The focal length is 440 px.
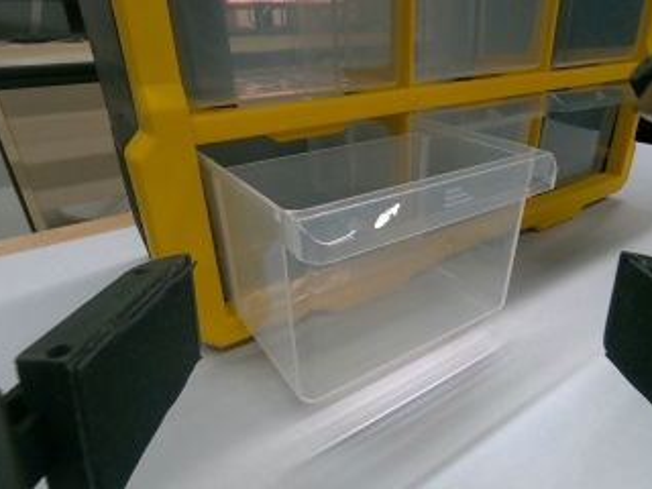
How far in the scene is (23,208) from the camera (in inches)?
45.94

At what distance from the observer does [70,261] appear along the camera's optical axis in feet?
1.102

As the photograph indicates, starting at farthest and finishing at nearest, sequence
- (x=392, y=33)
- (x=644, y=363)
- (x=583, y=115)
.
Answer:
1. (x=583, y=115)
2. (x=392, y=33)
3. (x=644, y=363)

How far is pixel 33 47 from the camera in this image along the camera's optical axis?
3.460 ft

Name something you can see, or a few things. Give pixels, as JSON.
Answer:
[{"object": "clear drawer", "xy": [379, 253]}]

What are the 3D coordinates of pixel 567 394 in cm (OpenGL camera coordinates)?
(10.9, -6.8, -19.3)

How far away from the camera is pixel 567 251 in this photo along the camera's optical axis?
310mm

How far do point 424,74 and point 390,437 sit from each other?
0.621 ft

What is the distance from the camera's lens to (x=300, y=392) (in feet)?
0.552

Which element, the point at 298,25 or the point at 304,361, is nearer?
the point at 304,361

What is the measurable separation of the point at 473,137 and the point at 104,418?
189mm

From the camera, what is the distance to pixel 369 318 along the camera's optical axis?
0.170 metres

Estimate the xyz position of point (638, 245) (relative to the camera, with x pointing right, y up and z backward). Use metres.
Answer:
(0.233, -0.001, -0.314)

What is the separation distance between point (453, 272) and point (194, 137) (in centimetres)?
12.2

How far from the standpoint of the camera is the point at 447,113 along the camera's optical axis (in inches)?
9.94

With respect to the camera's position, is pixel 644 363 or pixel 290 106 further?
pixel 290 106

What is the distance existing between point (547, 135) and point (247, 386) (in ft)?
0.920

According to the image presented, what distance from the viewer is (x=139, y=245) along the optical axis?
355mm
